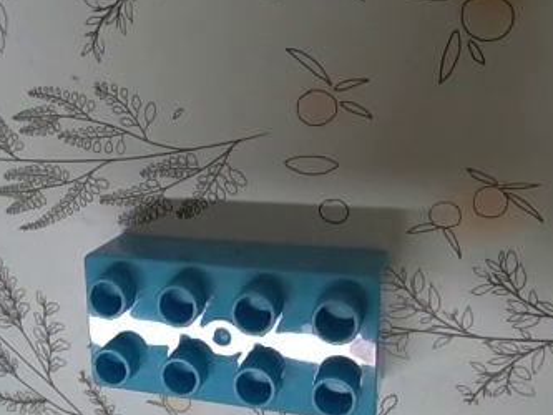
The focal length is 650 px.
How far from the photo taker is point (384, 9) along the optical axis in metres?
0.132

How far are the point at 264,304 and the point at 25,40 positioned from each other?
86 mm

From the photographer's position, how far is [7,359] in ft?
0.569

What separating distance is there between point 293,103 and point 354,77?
14mm

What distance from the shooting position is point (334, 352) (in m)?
0.131

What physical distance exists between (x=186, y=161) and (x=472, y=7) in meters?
0.068

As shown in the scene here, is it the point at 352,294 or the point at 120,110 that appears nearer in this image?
the point at 352,294

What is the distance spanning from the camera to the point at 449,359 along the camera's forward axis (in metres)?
0.146

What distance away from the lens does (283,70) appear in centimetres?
13.9

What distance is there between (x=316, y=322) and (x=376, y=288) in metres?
0.013

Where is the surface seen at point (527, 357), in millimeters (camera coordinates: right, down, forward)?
(52, 32, 142)

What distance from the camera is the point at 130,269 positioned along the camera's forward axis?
136 mm

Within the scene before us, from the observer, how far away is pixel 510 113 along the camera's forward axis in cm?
13.2

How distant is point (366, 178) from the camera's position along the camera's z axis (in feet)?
0.462

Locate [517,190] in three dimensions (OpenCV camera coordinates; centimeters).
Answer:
(4.8, -0.3, 13.5)

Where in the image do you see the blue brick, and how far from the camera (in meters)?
(231, 336), 0.135 meters

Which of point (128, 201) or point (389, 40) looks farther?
point (128, 201)
